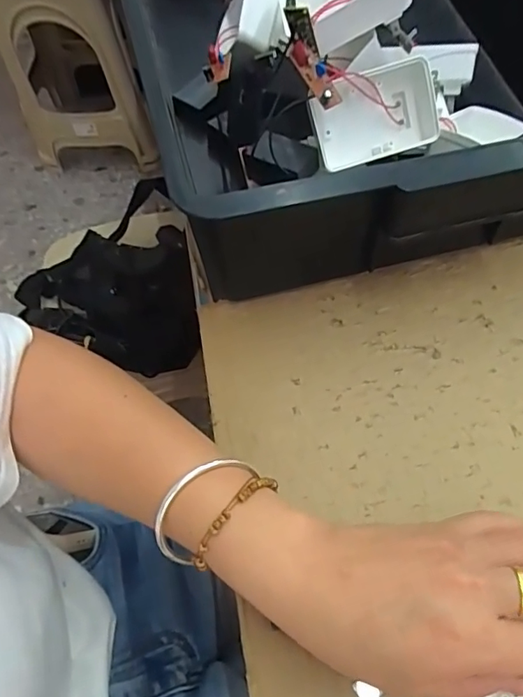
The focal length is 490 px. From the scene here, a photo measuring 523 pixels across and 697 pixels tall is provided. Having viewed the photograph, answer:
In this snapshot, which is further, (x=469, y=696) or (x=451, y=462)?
(x=451, y=462)

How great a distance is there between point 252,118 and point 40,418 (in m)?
0.279

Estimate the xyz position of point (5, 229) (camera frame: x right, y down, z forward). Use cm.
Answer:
(-73.6, -32.6, 161.5)

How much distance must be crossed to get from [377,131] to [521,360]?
20.6cm

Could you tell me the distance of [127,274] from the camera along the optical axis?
709 mm

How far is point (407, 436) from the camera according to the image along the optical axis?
30.9 centimetres

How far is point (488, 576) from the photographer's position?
18.2 centimetres

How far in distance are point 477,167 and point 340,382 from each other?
0.153 meters

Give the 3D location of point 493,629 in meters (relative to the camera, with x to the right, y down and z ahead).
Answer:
(0.092, 0.111, 0.172)

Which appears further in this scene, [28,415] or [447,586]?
[28,415]

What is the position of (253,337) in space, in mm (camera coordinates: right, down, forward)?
(-2, -4, 358)

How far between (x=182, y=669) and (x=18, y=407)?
215 millimetres

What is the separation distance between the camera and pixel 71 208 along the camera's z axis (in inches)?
63.36

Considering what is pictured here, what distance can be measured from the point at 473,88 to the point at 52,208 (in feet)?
4.491

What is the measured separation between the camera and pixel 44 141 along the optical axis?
1615mm

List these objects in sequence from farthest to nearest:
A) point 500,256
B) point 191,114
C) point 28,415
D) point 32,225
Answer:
point 32,225 > point 191,114 > point 500,256 > point 28,415

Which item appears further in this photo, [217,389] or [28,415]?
[217,389]

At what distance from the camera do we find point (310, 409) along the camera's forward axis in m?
0.324

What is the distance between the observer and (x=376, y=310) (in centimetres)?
36.4

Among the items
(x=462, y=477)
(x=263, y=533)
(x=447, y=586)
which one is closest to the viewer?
(x=447, y=586)

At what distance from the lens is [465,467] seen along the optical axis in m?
0.296

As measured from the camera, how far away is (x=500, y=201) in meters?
0.297

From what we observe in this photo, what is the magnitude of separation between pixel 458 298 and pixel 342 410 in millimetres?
132
